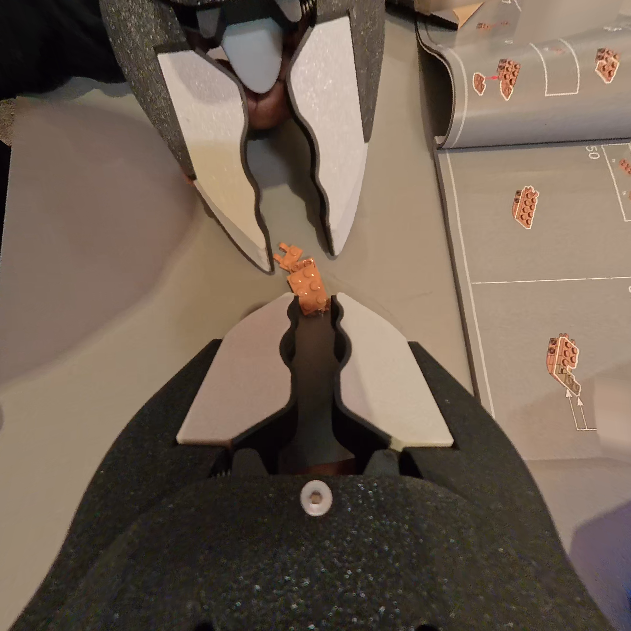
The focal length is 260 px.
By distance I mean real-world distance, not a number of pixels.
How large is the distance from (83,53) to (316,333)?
0.248 meters

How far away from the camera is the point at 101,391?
147mm

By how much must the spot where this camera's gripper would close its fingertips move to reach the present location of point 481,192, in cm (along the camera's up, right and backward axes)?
(6.8, 10.4, -2.2)

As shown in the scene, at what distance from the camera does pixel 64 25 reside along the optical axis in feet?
0.543

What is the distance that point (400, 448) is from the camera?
0.205 ft

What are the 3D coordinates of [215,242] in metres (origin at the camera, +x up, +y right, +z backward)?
(0.046, -0.063, -0.167)

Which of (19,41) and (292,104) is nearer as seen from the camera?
(292,104)

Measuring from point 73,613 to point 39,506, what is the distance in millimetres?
153

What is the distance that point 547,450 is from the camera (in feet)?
0.434

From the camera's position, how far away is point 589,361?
14.2 centimetres

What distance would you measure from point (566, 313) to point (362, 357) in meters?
0.139

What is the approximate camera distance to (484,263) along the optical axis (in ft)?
0.512

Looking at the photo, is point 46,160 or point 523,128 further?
point 46,160

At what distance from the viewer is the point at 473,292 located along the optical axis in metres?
0.152

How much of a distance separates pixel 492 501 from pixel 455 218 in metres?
0.155

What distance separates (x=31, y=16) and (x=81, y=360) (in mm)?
212

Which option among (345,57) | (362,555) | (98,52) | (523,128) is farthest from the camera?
(98,52)

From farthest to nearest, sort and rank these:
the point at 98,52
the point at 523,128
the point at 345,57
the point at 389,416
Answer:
1. the point at 98,52
2. the point at 523,128
3. the point at 345,57
4. the point at 389,416

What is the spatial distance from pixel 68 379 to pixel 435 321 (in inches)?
8.28

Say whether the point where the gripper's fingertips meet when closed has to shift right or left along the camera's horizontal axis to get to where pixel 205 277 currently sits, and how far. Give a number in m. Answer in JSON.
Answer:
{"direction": "left", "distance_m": 0.067}

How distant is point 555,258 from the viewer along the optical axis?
6.12 inches

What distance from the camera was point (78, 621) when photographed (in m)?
0.037

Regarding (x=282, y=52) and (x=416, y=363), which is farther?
(x=282, y=52)

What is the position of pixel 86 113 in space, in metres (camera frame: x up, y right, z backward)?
(0.148, -0.168, -0.194)

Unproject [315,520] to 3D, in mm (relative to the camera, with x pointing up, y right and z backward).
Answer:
(-36, 0, -47)

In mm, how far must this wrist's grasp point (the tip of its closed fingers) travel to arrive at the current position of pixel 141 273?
110

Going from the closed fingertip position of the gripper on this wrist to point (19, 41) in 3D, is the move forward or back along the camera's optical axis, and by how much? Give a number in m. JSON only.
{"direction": "forward", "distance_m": 0.025}
